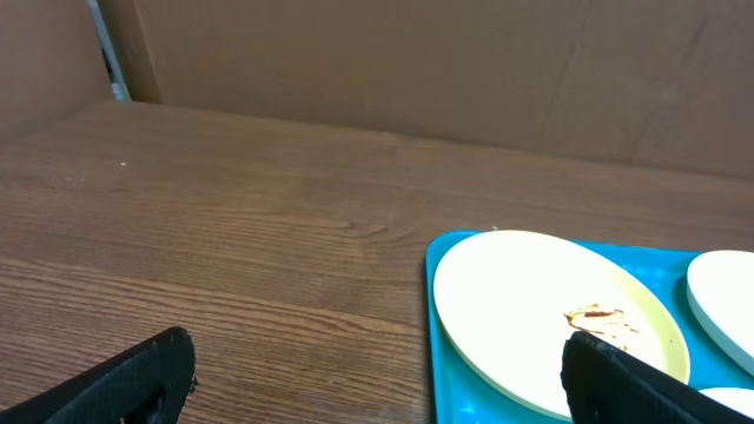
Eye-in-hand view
With 10 cm more along my pointing direction, would I still be short of the yellow plate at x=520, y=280?
Yes
Distance and direction, both horizontal and vertical, from the gripper's aim to the tray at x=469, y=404?
Correction is 6.1 cm right and 15.2 cm down.
Tell me whether the yellow plate is left or right of the end effector.
The yellow plate? right.
Going 4.2 cm along the direction the fingers point: short of the tray still?
Yes
